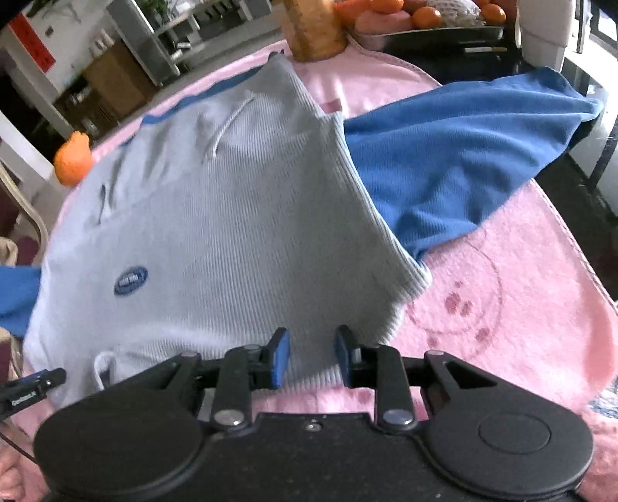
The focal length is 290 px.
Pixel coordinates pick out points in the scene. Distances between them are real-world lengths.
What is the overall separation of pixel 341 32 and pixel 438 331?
429 mm

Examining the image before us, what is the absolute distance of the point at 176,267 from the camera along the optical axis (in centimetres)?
23.8

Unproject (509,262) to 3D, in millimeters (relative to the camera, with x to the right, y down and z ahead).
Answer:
(128, -3, 160)

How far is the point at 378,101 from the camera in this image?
265 millimetres

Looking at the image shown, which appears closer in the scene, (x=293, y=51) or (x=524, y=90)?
(x=524, y=90)

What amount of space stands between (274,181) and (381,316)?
0.496 ft

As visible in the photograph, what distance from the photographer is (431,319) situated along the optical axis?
0.159 m

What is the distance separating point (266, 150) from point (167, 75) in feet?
7.714

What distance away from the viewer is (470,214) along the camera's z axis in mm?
175

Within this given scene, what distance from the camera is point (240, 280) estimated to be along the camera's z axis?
0.207 metres

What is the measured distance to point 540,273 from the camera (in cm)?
14.9

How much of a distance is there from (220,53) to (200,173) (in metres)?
2.272

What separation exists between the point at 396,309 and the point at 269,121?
249 mm

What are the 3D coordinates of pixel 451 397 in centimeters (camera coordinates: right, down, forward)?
(3.4, 3.3, 6.2)

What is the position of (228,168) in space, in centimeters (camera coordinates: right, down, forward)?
(-8.8, -10.0, 27.2)

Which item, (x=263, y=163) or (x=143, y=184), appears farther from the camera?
(x=143, y=184)

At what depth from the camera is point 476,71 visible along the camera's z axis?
279 mm

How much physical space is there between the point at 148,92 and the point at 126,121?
0.302m

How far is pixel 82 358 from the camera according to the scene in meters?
0.221

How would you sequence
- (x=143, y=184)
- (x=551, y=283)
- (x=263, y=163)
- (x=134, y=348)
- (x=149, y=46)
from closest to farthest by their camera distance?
1. (x=551, y=283)
2. (x=134, y=348)
3. (x=263, y=163)
4. (x=143, y=184)
5. (x=149, y=46)

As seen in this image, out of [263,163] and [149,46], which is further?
[149,46]

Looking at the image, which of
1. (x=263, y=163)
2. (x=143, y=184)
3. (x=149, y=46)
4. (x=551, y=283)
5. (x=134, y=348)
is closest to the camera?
(x=551, y=283)

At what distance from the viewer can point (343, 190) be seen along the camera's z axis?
0.188m
